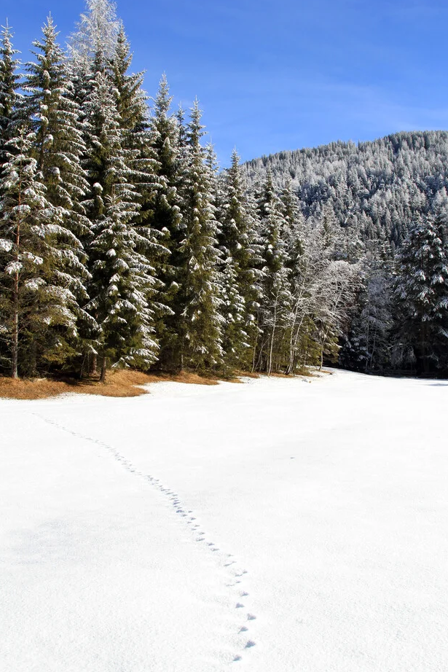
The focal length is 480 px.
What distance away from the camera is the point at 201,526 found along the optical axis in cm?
527

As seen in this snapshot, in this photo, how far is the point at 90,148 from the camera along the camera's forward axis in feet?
75.5

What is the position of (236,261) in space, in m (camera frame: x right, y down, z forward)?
(0.79, -4.76, 30.77)

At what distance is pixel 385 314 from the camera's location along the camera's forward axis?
52128mm

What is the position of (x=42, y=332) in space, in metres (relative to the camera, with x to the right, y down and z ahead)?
(-7.39, -0.14, 19.86)

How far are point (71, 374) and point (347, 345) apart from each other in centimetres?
3754

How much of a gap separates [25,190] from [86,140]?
6.74 metres

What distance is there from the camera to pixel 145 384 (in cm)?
2384

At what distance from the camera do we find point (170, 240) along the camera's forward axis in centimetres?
2683

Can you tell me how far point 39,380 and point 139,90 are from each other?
1673cm

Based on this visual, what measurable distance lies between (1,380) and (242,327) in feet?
52.5

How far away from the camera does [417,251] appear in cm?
4434

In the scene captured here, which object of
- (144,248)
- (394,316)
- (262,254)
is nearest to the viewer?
(144,248)

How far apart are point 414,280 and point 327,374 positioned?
1239 centimetres

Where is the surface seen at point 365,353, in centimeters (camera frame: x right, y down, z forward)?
(1571, 198, 5375)

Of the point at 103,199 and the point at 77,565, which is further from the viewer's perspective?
the point at 103,199

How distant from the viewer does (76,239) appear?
20505 millimetres

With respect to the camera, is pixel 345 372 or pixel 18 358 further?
pixel 345 372

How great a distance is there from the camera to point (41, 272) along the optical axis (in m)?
19.6

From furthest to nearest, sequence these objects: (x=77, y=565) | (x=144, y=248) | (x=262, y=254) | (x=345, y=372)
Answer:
(x=345, y=372)
(x=262, y=254)
(x=144, y=248)
(x=77, y=565)

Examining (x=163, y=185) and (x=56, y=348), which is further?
(x=163, y=185)

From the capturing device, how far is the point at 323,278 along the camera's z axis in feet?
120

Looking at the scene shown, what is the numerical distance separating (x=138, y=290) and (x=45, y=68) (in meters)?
10.0
